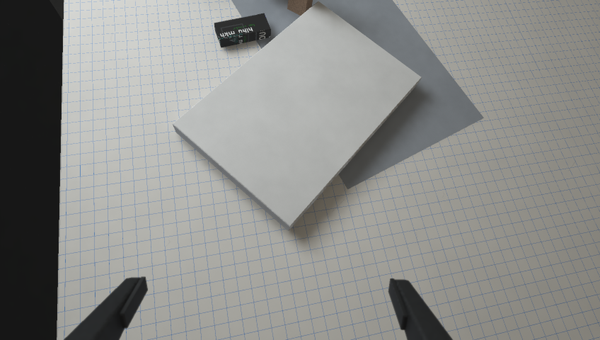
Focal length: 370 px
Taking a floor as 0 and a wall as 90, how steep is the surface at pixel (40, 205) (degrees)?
90
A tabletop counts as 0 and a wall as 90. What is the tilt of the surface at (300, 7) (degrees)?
90
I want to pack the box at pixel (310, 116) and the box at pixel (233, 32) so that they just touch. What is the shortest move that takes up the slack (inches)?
0.6
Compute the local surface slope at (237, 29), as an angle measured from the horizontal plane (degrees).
0
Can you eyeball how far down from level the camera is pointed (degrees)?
68
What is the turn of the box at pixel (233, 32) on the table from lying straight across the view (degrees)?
20
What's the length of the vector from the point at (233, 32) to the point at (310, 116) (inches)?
5.8
